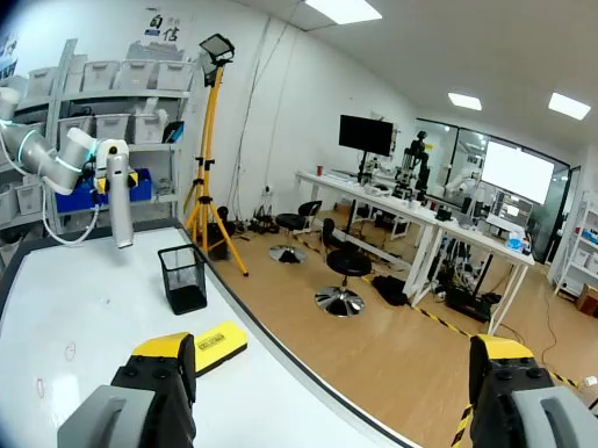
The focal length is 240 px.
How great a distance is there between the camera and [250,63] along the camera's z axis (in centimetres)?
233.0

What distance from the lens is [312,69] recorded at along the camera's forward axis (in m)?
2.874

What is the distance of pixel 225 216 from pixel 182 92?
119.4cm

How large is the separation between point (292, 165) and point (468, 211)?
7.514 ft

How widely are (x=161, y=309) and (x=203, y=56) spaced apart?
203.1 cm

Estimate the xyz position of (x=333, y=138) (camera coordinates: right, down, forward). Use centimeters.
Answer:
(50.9, -131.8, 359.0)

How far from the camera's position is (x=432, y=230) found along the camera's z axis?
1.632 metres

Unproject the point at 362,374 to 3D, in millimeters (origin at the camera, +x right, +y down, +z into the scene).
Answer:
(325, 821, 1121)

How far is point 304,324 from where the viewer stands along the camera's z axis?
1.486m

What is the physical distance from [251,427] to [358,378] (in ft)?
3.652

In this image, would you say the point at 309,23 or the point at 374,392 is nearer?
the point at 374,392

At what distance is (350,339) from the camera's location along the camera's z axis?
1385 millimetres

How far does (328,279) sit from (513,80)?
11.395 feet

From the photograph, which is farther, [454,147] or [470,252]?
[454,147]

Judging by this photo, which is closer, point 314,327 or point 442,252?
point 314,327

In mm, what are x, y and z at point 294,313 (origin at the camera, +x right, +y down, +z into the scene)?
(-42, 602, 1572)

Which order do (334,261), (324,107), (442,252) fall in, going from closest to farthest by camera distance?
(334,261) < (442,252) < (324,107)

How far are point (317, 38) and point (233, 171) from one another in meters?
2.185

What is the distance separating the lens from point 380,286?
1.958 meters

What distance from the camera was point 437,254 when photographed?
2.222 metres

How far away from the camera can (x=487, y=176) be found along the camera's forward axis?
1.517m

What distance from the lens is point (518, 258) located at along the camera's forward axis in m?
1.073

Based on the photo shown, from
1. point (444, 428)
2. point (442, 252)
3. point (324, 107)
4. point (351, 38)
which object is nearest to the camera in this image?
point (444, 428)
